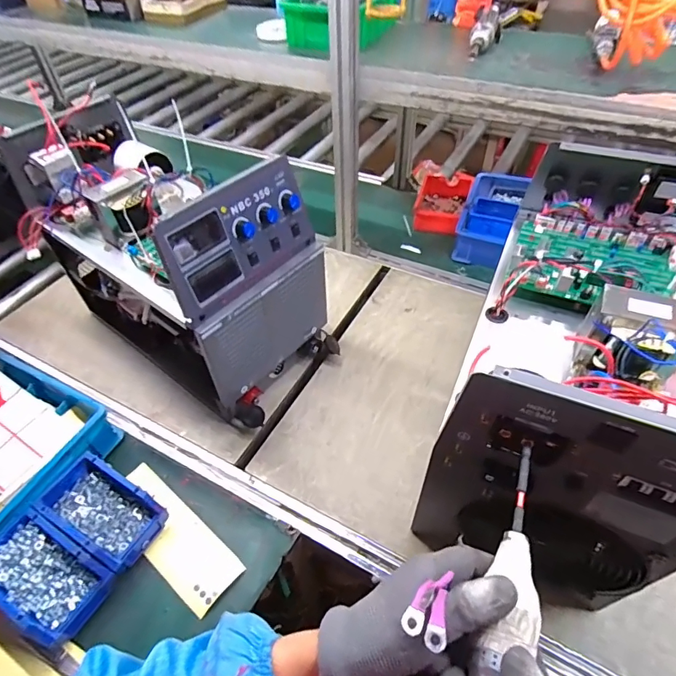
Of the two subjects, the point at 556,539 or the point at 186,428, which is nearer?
the point at 556,539

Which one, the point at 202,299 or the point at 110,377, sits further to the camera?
the point at 110,377

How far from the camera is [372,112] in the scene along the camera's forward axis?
73.52 inches

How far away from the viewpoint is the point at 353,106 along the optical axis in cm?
89.7

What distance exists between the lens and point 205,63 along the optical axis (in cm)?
100.1

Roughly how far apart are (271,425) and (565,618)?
1.746 feet

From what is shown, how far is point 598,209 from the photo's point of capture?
68.4 centimetres

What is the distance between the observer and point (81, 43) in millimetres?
1209

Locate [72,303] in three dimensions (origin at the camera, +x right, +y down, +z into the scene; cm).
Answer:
(-60.1, -7.6, 98.8)

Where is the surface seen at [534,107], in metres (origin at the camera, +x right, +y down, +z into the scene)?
(0.325, -0.379, 0.763)

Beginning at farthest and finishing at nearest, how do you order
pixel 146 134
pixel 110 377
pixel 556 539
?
pixel 146 134 > pixel 110 377 > pixel 556 539

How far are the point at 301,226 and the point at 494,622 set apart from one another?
576 mm

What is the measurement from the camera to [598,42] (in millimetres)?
794

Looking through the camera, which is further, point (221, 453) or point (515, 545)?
point (221, 453)

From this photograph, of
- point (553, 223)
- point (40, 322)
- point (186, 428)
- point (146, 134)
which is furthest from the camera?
point (146, 134)

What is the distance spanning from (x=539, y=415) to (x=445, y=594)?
0.165 m

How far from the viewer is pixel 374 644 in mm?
278

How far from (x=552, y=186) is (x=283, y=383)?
0.562m

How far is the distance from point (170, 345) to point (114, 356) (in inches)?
6.70

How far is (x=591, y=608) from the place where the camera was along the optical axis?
1.882 feet

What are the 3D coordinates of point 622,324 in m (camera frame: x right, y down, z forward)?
(0.316, -0.014, 0.500)

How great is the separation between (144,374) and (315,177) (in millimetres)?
921

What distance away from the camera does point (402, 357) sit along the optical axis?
87.7 cm
